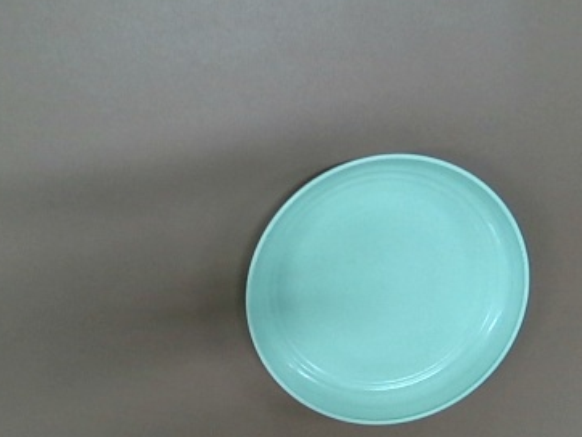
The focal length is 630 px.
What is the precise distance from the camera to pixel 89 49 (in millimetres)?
394

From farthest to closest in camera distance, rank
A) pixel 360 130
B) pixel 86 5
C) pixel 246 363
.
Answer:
pixel 246 363 > pixel 360 130 > pixel 86 5

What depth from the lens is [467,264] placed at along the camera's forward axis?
445 millimetres

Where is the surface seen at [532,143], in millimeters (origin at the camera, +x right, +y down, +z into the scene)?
(169, -52, 436)

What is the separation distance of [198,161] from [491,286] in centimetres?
22.5

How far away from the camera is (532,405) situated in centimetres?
48.5

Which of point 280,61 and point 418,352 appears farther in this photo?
point 418,352

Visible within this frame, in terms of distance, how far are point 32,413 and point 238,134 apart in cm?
25.2

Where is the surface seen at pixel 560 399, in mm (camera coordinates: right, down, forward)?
(214, 144, 486)

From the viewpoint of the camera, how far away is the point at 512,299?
1.440 ft

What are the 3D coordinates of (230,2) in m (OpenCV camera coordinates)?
(-0.038, -0.135, 0.396)

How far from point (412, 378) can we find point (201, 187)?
0.209 meters

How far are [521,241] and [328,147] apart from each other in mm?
146

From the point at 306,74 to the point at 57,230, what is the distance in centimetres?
19.5

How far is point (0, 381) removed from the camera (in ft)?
1.435

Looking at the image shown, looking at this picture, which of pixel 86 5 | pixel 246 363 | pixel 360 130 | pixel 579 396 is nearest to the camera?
pixel 86 5

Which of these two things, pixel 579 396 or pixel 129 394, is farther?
pixel 579 396

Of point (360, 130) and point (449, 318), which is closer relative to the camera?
point (360, 130)

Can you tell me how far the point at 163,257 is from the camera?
0.429m

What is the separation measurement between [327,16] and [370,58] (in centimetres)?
3.9

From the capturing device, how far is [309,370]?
44.6cm

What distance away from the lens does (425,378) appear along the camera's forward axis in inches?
17.99

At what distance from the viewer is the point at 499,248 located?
435 millimetres
